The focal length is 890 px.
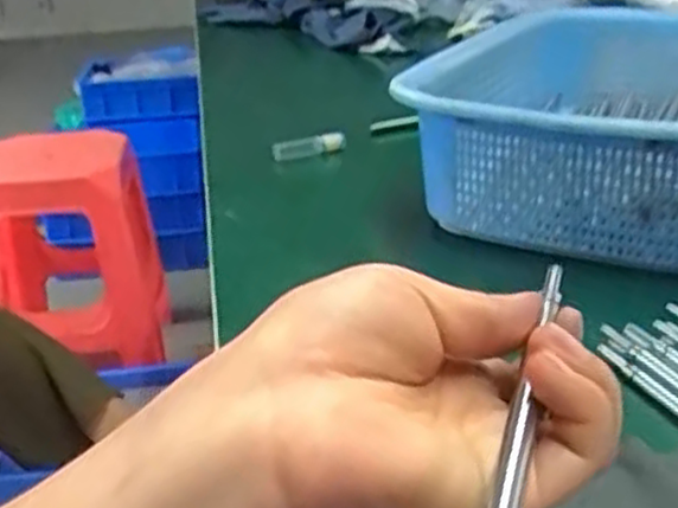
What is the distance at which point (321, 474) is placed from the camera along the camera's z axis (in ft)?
0.653

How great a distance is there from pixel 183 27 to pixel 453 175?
96.67 inches

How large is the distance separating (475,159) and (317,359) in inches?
11.37

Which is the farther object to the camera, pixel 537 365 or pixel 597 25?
pixel 597 25

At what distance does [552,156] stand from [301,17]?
63.7 cm

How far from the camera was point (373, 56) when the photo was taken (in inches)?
36.77

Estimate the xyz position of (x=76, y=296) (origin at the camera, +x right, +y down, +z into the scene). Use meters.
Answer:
(-0.566, 0.092, 1.885)

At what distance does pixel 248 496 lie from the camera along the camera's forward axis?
0.202 m

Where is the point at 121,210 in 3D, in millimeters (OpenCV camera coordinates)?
(-346, -70, 1398)

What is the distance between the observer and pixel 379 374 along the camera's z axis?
0.732 ft

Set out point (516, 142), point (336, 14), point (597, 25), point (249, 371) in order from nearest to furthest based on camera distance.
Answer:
point (249, 371)
point (516, 142)
point (597, 25)
point (336, 14)

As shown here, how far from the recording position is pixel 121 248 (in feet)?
4.693

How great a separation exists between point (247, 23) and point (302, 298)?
0.911m

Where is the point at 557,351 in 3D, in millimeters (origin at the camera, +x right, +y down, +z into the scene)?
(56, 25, 231)

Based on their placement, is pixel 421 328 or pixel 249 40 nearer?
pixel 421 328

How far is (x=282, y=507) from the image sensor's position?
20.2cm

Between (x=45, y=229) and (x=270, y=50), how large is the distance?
914 mm

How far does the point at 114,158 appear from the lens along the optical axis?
1457 millimetres

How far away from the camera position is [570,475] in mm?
227

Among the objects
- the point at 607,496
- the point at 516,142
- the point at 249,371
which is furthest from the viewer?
the point at 516,142

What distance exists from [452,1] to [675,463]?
79.0cm

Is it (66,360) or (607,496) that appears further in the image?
(66,360)

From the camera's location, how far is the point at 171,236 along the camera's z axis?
182.9 cm
